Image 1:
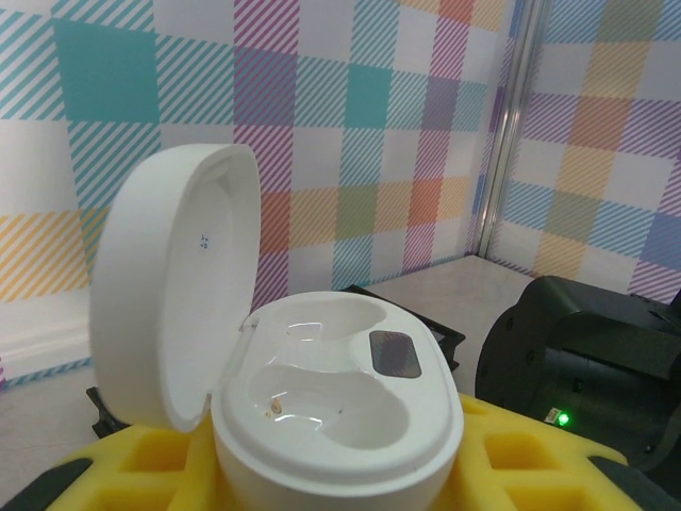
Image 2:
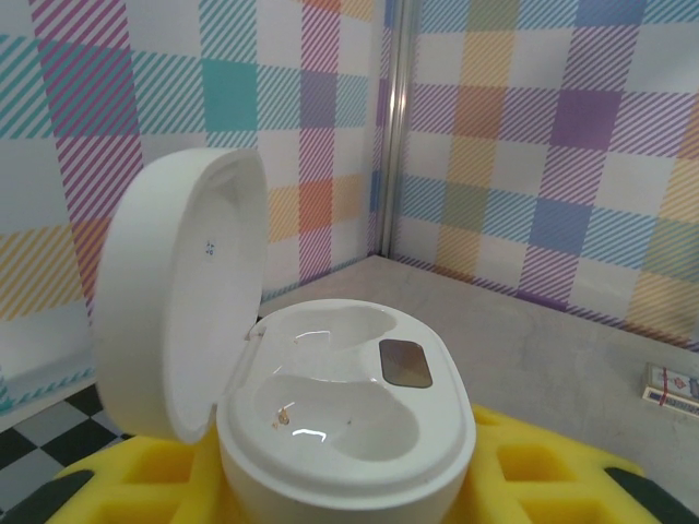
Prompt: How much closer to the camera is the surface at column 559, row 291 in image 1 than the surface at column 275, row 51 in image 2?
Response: 43.9 centimetres

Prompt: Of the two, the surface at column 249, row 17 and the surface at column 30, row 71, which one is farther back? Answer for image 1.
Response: the surface at column 249, row 17

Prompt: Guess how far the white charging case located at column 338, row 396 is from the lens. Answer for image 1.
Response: 6.6 centimetres

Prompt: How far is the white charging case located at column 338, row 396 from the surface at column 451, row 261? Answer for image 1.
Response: 89.2 centimetres

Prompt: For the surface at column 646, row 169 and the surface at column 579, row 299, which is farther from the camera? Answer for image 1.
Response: the surface at column 646, row 169

